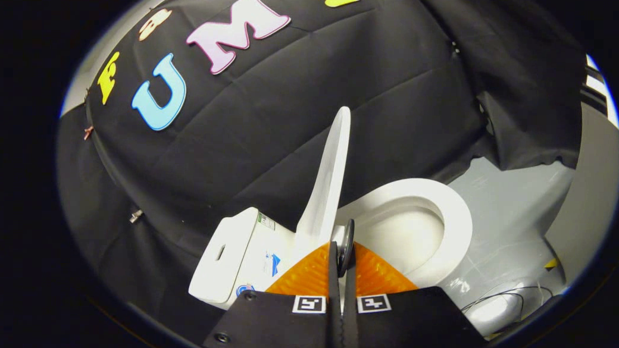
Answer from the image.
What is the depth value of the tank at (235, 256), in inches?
15.1 inches.

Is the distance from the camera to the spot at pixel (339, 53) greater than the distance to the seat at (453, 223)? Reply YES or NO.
YES.

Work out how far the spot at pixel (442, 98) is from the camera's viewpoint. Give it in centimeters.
61.9 centimeters.

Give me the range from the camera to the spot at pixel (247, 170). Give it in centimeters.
75.2 centimeters.

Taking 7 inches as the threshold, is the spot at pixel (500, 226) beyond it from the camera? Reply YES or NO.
YES.

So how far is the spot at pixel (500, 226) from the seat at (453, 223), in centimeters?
44.4 centimeters.

